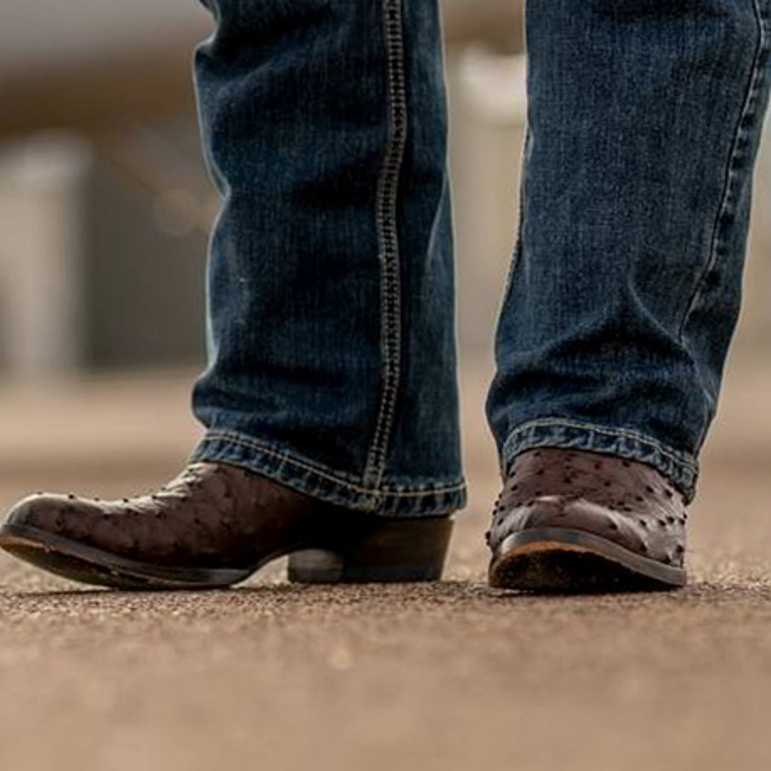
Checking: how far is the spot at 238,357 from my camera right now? 1.88 m
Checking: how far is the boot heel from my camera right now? 1.87 m
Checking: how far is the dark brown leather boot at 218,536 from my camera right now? 1.82 m
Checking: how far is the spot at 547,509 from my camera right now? 1.68 m
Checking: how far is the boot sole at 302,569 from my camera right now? 1.89 m
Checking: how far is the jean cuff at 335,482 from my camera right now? 1.86 m
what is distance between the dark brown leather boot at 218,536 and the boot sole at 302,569 0.09 m
